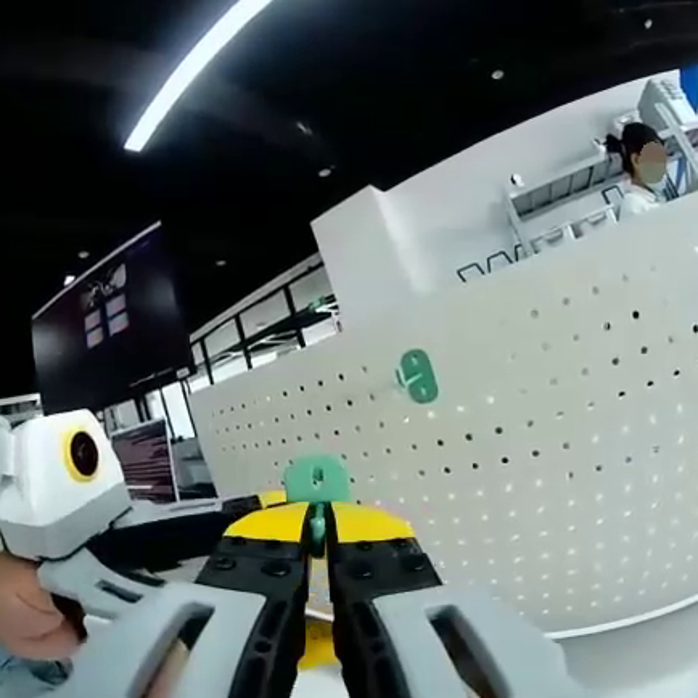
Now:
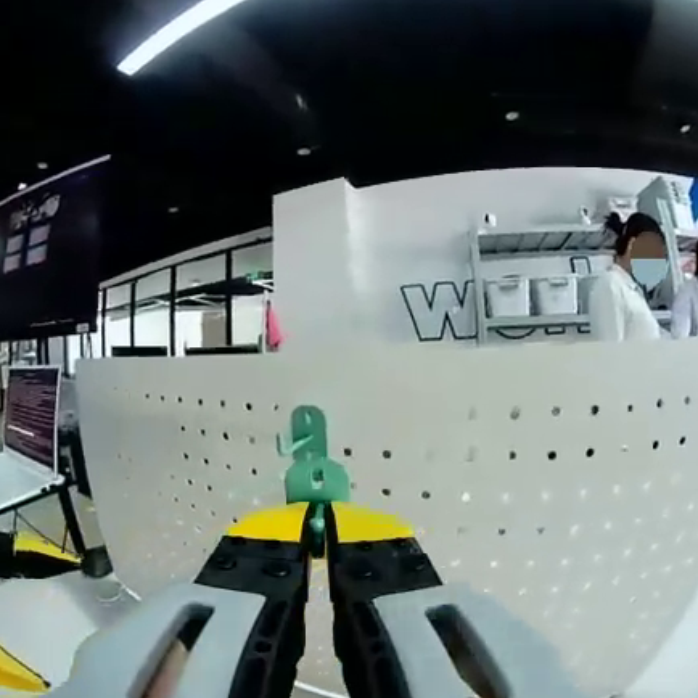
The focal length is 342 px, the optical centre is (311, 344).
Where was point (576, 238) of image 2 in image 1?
[599, 170]
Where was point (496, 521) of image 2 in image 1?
[584, 397]
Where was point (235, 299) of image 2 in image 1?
[305, 331]
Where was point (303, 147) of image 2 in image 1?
[322, 168]
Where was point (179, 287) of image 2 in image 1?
[247, 333]
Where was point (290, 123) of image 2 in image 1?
[300, 151]
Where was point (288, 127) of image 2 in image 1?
[301, 156]
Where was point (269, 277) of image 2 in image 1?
[332, 300]
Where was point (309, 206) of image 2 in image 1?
[347, 222]
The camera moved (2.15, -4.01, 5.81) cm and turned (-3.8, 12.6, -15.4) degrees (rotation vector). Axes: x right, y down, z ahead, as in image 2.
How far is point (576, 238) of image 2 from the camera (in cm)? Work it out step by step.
In image 1: (599, 170)
Lens distortion: too large to triangulate
Depth by eye ≈ 178.3 cm
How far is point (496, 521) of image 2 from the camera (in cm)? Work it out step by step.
In image 1: (584, 397)
Lens distortion: too large to triangulate
Depth by eye ≈ 16.7 cm
